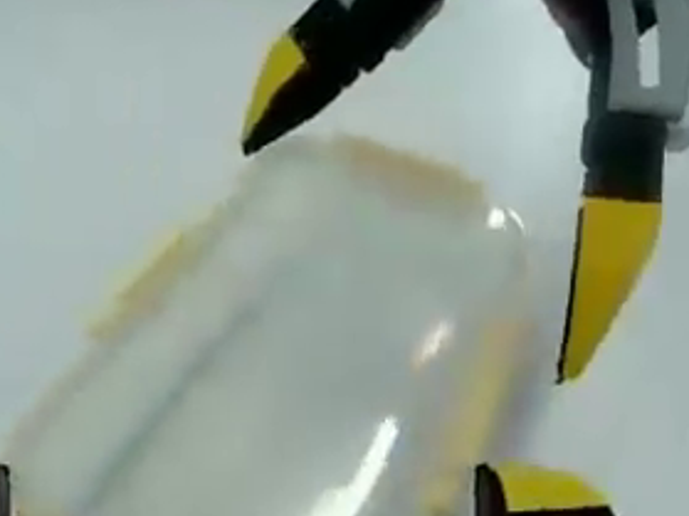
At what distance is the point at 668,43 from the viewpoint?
105 mm

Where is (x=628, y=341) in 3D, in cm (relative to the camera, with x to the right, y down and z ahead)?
(14.8, 4.4, 23.8)

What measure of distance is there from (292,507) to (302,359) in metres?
0.064

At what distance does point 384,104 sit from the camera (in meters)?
0.365

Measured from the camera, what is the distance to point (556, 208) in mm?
302

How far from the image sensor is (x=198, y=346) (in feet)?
0.706

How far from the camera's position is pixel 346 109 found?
358 millimetres

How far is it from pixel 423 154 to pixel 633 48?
0.721 ft

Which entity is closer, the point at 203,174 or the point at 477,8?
the point at 203,174

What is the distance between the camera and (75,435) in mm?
180

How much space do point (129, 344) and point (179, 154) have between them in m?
0.143

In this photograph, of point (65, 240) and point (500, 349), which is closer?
point (500, 349)

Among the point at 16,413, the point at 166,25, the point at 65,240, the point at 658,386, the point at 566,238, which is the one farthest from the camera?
the point at 166,25

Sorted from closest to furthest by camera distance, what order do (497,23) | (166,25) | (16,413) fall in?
(16,413) < (166,25) < (497,23)

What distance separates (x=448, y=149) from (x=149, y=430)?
0.246 metres

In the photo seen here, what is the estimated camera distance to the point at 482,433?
0.204 metres

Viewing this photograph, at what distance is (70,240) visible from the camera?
0.255 meters

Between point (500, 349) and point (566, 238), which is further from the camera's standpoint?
point (566, 238)

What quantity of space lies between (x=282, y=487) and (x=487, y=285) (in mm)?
137

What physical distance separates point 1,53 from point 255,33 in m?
0.266

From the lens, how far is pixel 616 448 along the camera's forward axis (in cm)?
20.0

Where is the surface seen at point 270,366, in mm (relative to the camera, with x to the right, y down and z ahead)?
(-30, 45, 211)

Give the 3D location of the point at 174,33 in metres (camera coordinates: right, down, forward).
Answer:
(-0.153, -0.210, 0.437)
